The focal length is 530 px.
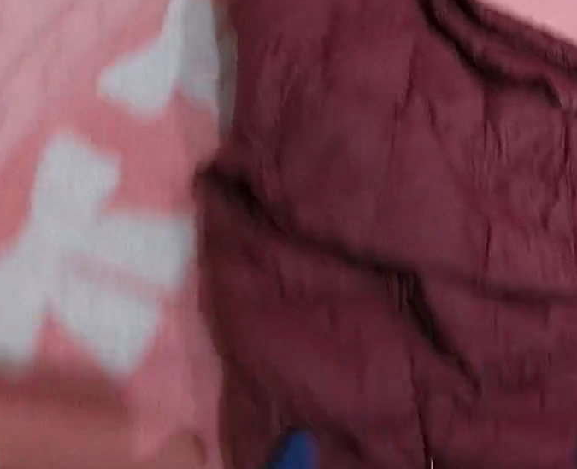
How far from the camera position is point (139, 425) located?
7.54 inches

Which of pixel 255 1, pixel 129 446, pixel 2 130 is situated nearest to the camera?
pixel 129 446

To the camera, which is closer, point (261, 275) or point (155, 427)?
point (155, 427)

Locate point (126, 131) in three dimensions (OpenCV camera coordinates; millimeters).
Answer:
(-85, -52, 259)

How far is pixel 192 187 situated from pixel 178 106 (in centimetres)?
5.3

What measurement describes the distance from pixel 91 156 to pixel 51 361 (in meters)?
0.100

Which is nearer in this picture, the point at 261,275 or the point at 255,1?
the point at 261,275

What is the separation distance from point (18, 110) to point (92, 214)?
8.1cm

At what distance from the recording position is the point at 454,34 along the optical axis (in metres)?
0.310

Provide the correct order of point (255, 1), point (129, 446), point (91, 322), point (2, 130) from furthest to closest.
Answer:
point (255, 1)
point (2, 130)
point (91, 322)
point (129, 446)

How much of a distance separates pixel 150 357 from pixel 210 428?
0.038 metres

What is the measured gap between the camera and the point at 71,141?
0.812 ft

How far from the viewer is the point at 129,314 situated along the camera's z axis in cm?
21.4

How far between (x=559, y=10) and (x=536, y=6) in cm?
4.3

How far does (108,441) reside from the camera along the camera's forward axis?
18.5 cm

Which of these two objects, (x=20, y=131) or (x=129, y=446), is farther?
(x=20, y=131)

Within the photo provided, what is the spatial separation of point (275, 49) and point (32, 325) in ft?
0.582

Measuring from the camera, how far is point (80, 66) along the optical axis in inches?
10.73

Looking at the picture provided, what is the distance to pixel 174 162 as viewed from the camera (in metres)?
0.257

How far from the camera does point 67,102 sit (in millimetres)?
259

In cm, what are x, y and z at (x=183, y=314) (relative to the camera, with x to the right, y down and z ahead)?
(-4.6, 3.3, 22.0)

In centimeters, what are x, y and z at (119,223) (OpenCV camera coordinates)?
(-7.9, -0.6, 23.4)

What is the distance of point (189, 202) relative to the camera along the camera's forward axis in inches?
9.76
